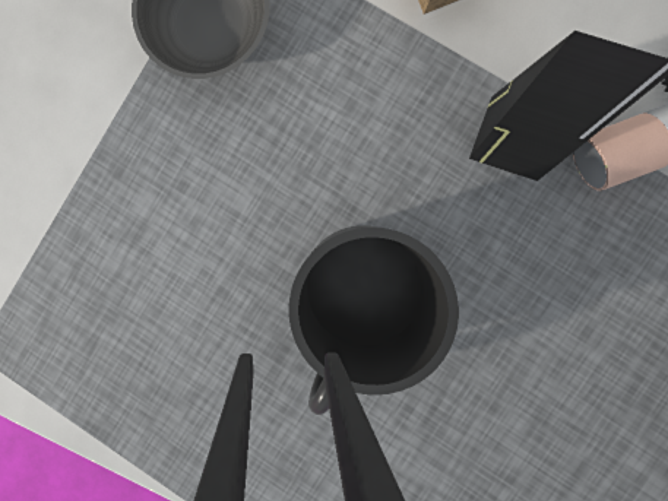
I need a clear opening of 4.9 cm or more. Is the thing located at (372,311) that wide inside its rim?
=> Yep.
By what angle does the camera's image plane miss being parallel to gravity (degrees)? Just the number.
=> 86
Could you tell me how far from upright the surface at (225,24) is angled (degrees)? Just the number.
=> 90
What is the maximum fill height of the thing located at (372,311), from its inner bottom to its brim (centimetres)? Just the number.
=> 7.6
